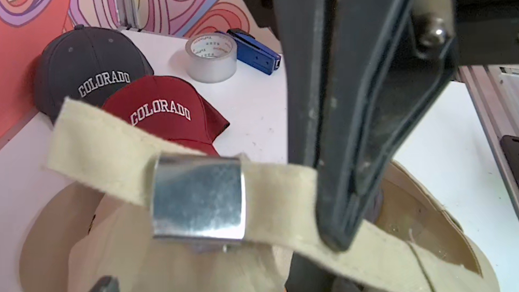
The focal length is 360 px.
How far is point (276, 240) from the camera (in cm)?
8.2
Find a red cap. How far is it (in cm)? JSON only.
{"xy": [159, 104], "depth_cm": 46.6}
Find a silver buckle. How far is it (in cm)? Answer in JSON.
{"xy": [199, 198], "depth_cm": 8.5}
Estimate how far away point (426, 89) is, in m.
0.114
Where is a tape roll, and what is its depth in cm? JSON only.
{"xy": [213, 48], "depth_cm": 69.4}
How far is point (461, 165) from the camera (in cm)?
51.1
